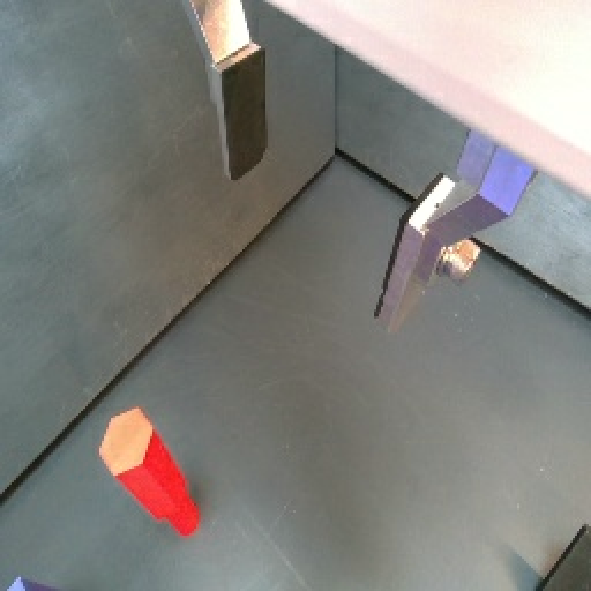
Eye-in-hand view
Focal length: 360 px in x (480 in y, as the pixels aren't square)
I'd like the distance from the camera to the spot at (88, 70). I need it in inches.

Around 10.3 inches.

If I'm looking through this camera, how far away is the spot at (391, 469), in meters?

It's roughly 0.240 meters from the lens.

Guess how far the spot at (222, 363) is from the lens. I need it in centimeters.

Maybe 28.3 centimeters.

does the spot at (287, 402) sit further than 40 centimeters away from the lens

no

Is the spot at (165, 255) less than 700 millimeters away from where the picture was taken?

yes

